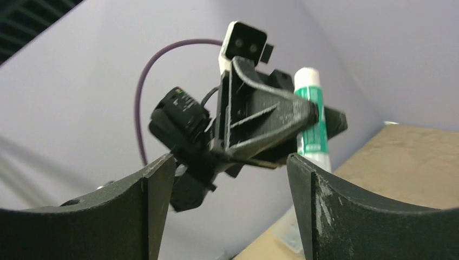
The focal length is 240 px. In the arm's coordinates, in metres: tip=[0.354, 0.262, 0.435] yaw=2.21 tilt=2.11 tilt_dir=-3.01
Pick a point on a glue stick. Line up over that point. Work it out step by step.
Glue stick: pixel (314, 140)
Spot straight below the gripper: below the picture
Offset right in the picture ≈ 0.054 m
Offset up in the picture ≈ -0.001 m
Picture right, in the arm's axes = (cos(yaw), sin(yaw)) = (cos(2.21), sin(2.21)) = (-0.597, 0.803)
Picture up, in the arm's axes = (-sin(yaw), cos(yaw)) = (-0.803, -0.597)
Move = offset right · picture right + offset up · picture up = 0.054 · (-0.597, 0.803) + (-0.001) · (-0.803, -0.597) = (-0.031, 0.044) m
Target = tip + move = (0.354, 0.262) + (-0.031, 0.044) = (0.323, 0.306) m
Distance to move = √((-0.031)² + 0.044²) = 0.054 m
Lined up before the move (within 0.02 m)? 0.054 ≥ 0.02, so no
